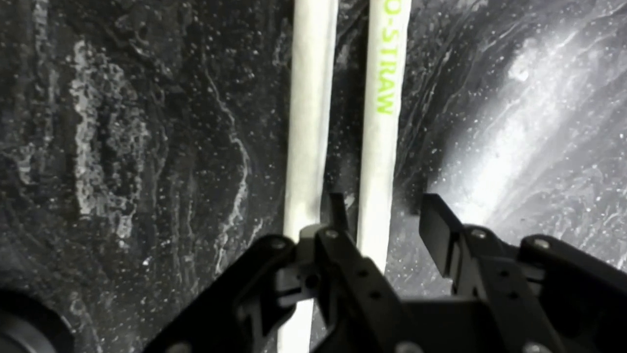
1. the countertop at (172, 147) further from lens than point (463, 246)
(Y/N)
Y
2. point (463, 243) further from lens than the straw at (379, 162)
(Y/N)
N
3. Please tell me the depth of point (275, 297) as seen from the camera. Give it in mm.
Point (275, 297) appears at a camera distance of 117 mm.
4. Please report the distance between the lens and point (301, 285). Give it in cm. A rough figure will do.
The camera is separated from point (301, 285) by 12 cm.
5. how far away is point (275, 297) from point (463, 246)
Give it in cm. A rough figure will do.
The distance from point (463, 246) to point (275, 297) is 6 cm.
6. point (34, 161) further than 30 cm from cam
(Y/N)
N
